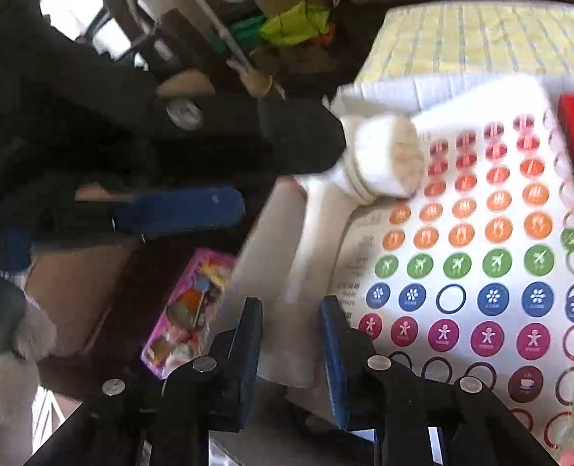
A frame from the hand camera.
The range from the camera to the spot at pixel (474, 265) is 9.2 cm.
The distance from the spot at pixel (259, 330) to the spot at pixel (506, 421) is 8.6 cm.
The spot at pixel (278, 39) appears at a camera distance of 103.3 cm.
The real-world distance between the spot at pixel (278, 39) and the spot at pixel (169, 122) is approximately 124.0 cm.
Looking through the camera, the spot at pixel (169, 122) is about 4.5 cm away.
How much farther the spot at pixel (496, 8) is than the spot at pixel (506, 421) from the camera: 20.4 cm.
